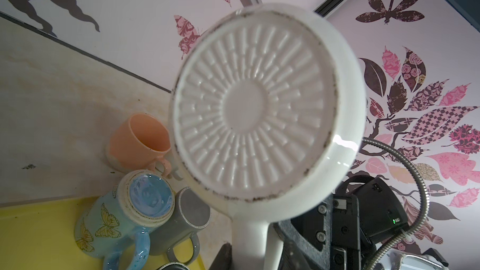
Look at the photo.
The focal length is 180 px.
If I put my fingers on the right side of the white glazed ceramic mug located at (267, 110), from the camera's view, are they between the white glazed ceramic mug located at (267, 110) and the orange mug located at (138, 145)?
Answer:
no
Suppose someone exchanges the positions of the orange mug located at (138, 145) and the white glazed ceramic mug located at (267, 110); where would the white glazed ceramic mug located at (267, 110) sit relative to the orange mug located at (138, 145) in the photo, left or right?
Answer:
left
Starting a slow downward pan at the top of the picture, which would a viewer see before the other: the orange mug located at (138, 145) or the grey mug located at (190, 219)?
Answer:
the orange mug
